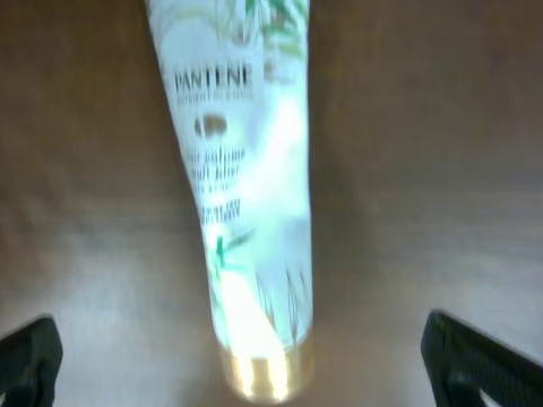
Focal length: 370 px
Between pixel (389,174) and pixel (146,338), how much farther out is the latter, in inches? 2.6
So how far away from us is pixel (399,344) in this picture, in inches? 8.4
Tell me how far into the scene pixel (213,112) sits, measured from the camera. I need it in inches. 5.1
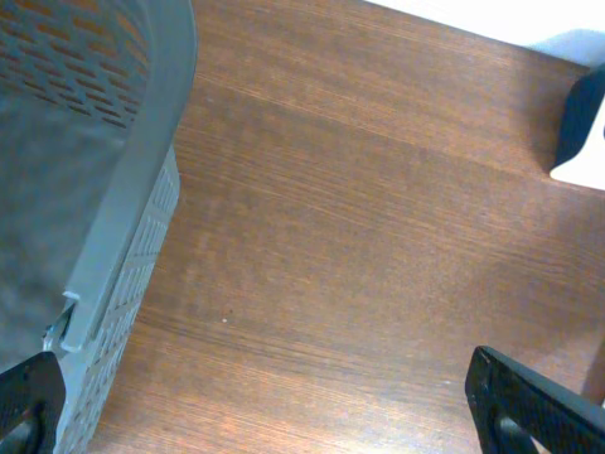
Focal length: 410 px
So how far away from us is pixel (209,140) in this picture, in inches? 17.4
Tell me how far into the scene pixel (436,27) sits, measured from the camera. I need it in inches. 19.1
